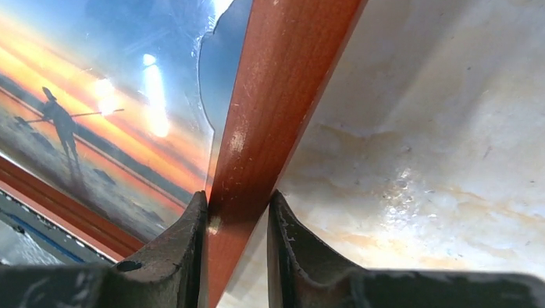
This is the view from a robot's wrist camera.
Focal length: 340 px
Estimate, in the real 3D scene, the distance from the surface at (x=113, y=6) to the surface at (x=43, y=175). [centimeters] 22.3 centimeters.
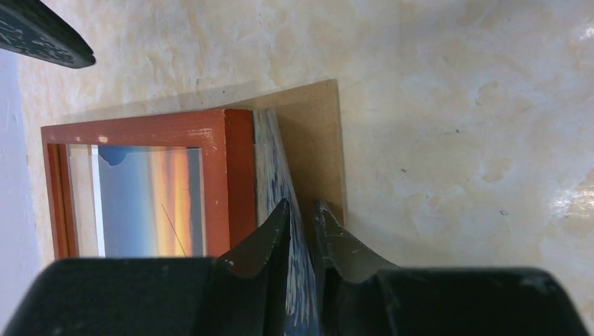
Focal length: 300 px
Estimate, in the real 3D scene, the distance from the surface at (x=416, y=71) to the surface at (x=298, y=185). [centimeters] 8.0 centimeters.
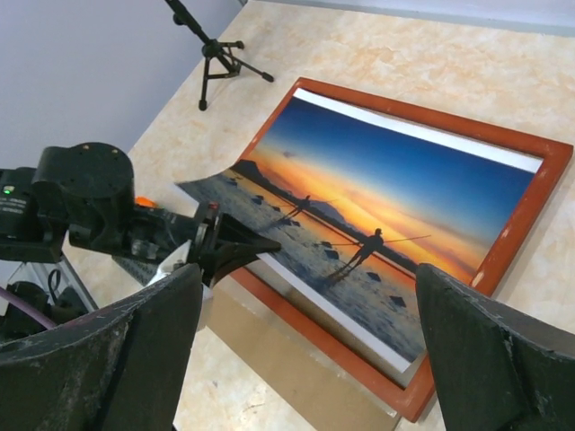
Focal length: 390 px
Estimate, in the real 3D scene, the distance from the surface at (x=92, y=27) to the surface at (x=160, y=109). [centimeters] 21.4 centimeters.
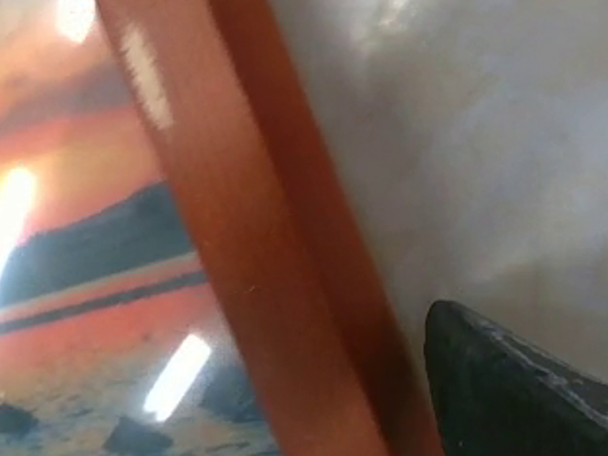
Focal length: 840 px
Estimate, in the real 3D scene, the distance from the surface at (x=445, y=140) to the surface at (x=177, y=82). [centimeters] 4.5 centimeters.
